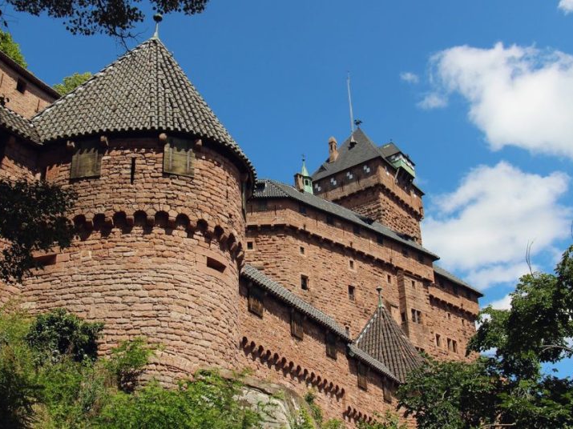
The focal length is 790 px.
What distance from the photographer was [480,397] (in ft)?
63.2

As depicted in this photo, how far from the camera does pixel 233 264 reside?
1672 centimetres

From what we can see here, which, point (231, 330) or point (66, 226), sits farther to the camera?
point (231, 330)

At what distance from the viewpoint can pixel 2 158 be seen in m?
16.0

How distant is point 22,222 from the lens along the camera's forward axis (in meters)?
12.3

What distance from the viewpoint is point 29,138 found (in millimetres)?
16319

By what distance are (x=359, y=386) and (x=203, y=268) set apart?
39.9 ft

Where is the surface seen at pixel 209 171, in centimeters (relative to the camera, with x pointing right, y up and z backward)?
(-159, 89, -1632)

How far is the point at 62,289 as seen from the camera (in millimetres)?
14895

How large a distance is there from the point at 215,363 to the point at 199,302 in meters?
1.21

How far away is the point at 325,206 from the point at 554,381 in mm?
26242

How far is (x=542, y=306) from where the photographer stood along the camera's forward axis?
58.8ft

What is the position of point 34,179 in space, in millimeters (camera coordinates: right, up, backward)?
(-5215, 720, -16228)

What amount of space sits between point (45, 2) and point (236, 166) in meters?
6.05

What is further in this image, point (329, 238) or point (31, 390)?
point (329, 238)

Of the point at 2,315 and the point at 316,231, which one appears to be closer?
the point at 2,315

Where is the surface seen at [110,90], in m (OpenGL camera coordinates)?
(-3.95, 2.77, -17.61)

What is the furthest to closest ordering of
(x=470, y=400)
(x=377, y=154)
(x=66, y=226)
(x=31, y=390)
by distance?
(x=377, y=154) → (x=470, y=400) → (x=66, y=226) → (x=31, y=390)

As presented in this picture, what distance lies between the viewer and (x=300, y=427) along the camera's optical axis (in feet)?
49.3

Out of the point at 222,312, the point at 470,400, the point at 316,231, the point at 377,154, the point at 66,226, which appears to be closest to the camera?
the point at 66,226

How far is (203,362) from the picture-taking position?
14605mm

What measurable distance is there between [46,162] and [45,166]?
91 millimetres

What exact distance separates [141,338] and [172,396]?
1.91 metres
